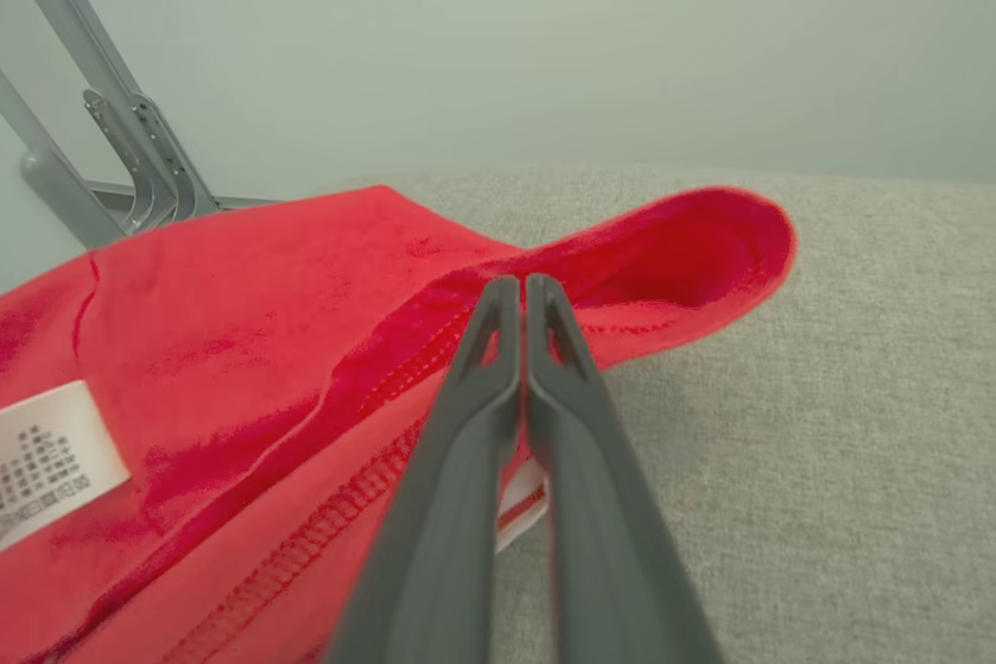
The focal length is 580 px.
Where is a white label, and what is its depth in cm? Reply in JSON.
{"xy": [39, 467], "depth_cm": 13.3}
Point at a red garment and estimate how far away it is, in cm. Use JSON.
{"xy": [220, 329], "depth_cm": 16.0}
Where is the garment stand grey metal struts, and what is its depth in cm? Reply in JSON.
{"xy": [102, 117], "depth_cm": 69.1}
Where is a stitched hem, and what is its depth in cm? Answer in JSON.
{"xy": [363, 394], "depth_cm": 14.7}
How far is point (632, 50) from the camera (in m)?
0.515
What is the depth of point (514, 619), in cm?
14.4
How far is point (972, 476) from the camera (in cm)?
15.1
